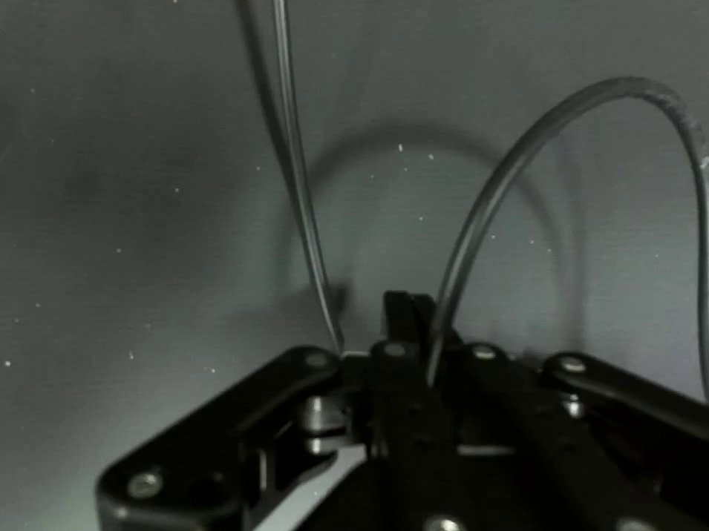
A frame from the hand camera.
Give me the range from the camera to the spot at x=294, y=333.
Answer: Around 20.6 centimeters.
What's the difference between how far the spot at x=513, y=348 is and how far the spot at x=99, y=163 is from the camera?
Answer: Around 4.8 centimeters.
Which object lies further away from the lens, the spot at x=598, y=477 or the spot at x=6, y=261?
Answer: The spot at x=6, y=261.
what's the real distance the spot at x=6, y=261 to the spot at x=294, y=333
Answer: Around 10.4 centimeters.
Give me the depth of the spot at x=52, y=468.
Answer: Around 18.5 centimeters.
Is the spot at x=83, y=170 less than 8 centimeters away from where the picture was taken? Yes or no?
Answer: No.
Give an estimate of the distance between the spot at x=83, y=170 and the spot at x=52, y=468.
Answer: Around 10.6 centimeters.
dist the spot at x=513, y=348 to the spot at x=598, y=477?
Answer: Around 15.3 centimeters.
